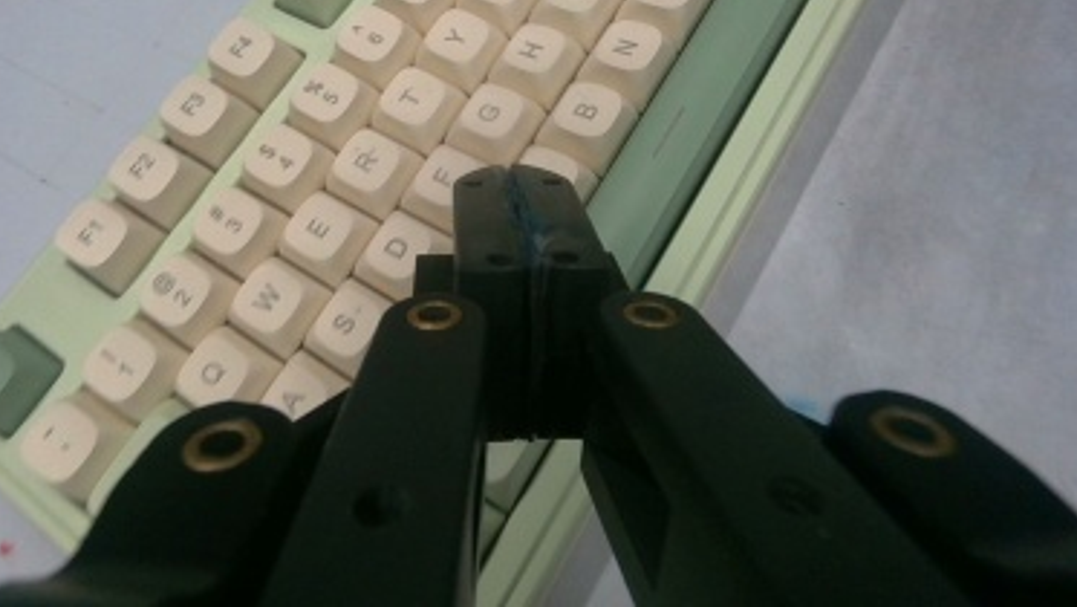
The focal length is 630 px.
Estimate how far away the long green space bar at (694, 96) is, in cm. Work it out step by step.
Real span ≈ 1.8 cm
Edge pixels: (664, 78), (733, 119)
Span in the image = √((733 - 664)² + (119 - 78)²) = 80 px
Distance = focal length · real span / span in the image = 630 · 1.8 / 80 = 14.2 cm
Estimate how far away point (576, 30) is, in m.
0.148
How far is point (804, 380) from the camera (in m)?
0.135
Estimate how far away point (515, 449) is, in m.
0.115
